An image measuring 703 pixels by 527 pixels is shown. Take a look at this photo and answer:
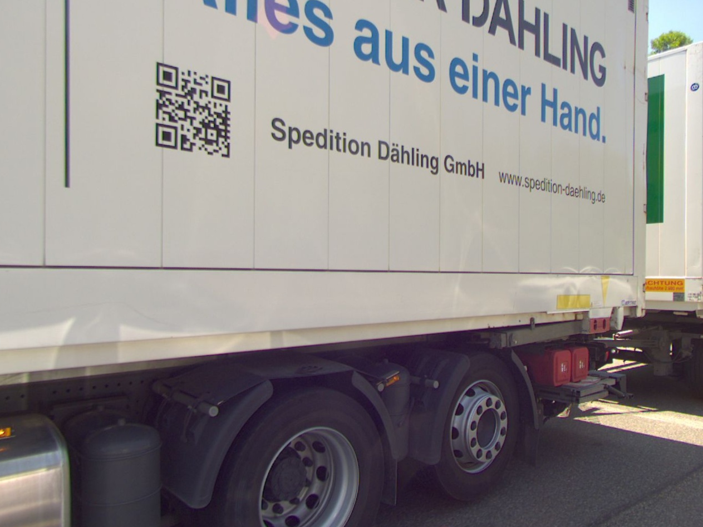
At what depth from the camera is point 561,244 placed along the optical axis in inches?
159

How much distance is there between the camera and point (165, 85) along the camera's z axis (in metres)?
2.17

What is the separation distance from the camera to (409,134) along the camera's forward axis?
120 inches

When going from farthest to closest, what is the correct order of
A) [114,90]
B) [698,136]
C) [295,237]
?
[698,136]
[295,237]
[114,90]

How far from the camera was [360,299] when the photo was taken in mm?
2809

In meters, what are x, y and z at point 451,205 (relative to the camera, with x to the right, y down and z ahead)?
(0.59, -0.33, 3.27)

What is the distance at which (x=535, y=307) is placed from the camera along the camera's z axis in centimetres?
383

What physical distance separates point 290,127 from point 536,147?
209cm

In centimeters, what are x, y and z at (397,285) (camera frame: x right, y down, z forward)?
(25, 11, 297)

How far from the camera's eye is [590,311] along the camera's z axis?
174 inches

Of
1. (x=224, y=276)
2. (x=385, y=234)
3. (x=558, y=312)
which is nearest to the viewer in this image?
(x=224, y=276)

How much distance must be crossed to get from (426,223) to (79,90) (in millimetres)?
1827

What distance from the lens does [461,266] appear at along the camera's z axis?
130 inches

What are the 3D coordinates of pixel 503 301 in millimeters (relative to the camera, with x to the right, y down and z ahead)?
(992, 239, 3592)

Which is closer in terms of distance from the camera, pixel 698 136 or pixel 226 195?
pixel 226 195

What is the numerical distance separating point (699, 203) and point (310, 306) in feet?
17.9

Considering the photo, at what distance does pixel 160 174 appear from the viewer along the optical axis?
2.16 m

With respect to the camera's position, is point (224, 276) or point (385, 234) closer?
point (224, 276)

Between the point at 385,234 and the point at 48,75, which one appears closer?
the point at 48,75

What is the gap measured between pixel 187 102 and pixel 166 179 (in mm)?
312

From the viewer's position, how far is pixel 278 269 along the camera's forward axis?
8.20 feet

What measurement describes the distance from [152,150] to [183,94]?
260 mm

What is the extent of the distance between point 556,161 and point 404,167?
1566mm
